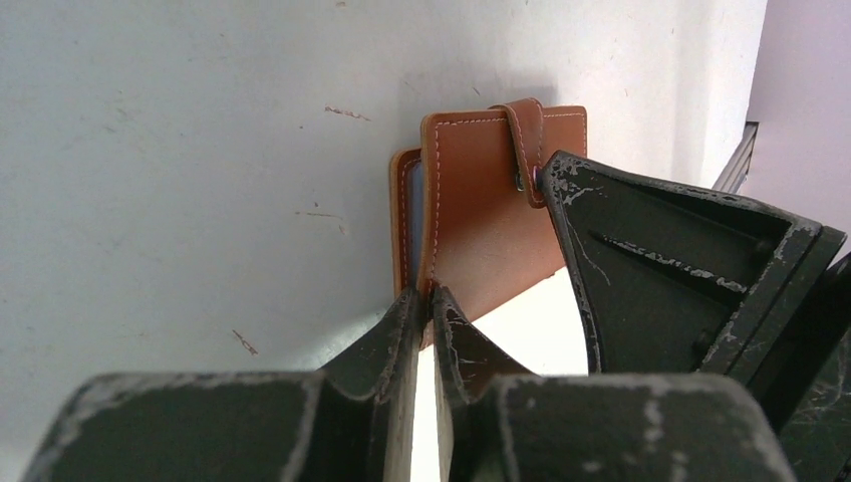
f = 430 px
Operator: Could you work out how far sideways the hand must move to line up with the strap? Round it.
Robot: right by 4 centimetres
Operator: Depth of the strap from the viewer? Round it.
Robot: 15 centimetres
